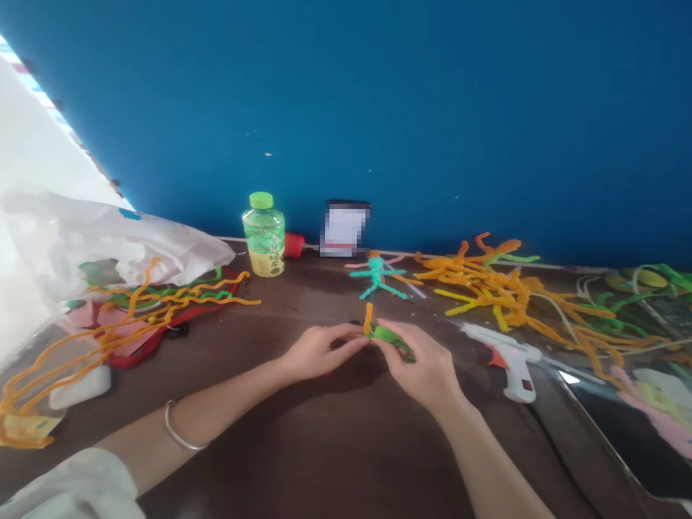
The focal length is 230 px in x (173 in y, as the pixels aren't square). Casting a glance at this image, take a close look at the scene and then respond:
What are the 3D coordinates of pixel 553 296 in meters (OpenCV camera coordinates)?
(0.379, 0.091, 0.510)

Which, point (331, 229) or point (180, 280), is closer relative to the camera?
point (180, 280)

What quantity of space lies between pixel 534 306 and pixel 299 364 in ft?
1.606

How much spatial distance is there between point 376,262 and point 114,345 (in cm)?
46.1

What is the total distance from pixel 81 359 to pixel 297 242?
38.8 cm

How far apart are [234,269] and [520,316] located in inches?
20.44

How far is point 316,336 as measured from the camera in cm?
28.5

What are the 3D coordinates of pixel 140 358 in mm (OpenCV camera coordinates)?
(-284, 183, 274)

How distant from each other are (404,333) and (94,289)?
43.9cm

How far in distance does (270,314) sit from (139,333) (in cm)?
19.3

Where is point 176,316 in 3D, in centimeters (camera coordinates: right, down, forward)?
(-26.6, 12.1, 32.2)

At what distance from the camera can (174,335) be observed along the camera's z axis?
0.303 m

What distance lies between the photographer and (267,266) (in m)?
0.389

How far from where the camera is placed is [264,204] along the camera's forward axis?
28.9 centimetres

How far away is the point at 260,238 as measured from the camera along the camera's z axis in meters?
0.323

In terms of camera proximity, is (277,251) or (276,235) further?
(277,251)

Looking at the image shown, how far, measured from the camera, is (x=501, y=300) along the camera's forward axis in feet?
1.515

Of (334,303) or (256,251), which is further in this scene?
(334,303)

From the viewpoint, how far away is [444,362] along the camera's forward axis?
25.7 centimetres

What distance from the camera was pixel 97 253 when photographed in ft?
0.905

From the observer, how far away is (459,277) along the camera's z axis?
1.476 ft
